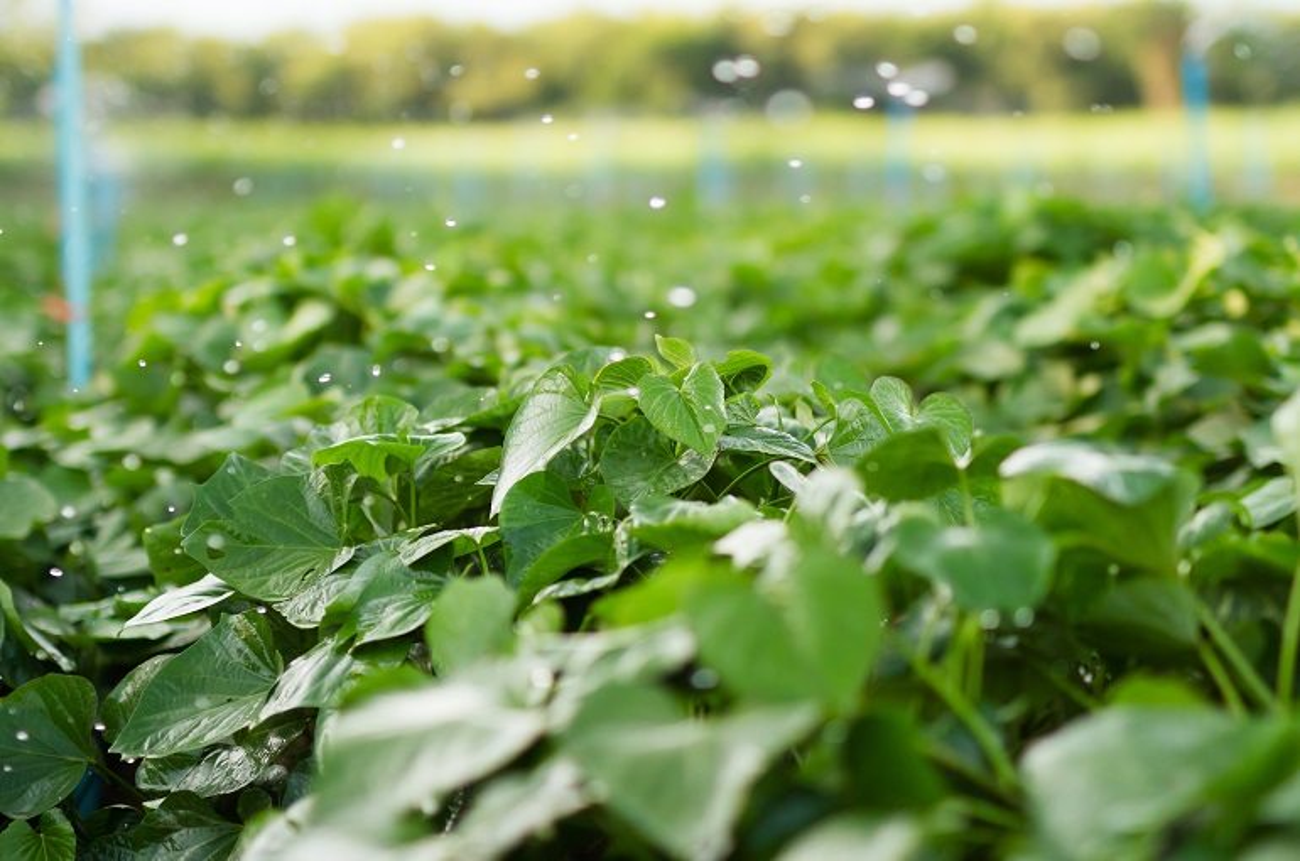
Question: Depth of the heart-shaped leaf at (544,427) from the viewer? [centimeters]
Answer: 106.2 cm

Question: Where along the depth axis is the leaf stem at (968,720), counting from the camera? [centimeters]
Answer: 78.7 cm

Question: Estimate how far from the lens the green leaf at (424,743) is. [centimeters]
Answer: 75.5 cm

